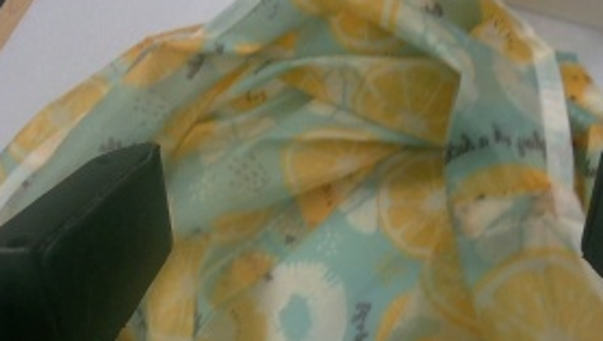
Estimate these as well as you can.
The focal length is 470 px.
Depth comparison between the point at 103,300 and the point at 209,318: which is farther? point at 209,318
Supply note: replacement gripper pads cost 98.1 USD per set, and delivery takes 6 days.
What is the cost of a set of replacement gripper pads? 98.1 USD
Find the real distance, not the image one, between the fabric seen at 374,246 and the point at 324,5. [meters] 0.097
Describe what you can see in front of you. A crumpled, thin material printed with yellow-orange citrus slices on a pale blue-green background lies on a light surface. It has pale edging and some dark lettering. Dark gripper jaws show at the left and right edges of the view.
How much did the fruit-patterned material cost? I can't tell its cost from the photo.
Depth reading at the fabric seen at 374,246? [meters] 0.195
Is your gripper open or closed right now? It's open, with the two dark jaws well apart at the left and right edges.
